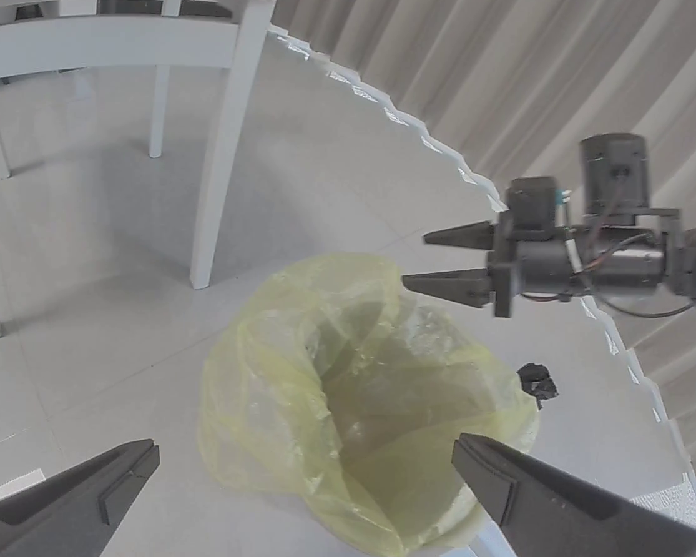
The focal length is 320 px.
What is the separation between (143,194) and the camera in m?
0.544

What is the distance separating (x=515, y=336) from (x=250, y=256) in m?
0.691

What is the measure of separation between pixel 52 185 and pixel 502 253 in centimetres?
73.9

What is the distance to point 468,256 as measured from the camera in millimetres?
940

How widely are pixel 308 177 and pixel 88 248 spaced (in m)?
0.543

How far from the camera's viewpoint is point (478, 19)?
3.473 feet

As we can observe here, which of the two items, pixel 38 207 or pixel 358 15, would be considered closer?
pixel 38 207

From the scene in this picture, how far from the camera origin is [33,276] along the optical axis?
354 mm

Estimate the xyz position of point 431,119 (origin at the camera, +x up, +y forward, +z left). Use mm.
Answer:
(695, 1347, -384)

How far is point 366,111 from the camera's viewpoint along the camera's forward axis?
4.285 feet

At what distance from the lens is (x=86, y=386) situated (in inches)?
12.67

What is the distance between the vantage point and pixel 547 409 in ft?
2.325

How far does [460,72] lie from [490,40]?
0.605ft

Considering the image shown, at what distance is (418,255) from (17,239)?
85.0 cm

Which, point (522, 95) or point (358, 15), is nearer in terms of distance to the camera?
point (522, 95)

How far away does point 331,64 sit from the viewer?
1.514 meters

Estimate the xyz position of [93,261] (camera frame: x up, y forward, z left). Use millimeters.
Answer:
(30, 421, 407)

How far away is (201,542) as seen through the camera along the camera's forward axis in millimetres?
288

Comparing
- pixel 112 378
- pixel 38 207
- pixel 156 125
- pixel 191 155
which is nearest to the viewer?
pixel 112 378

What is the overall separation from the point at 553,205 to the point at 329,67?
167.1 cm

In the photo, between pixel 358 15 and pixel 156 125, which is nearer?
pixel 156 125

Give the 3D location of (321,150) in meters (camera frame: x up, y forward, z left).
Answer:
(0.382, 0.926, 0.073)

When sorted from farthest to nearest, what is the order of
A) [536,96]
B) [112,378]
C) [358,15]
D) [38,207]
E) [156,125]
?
[358,15] → [536,96] → [156,125] → [38,207] → [112,378]
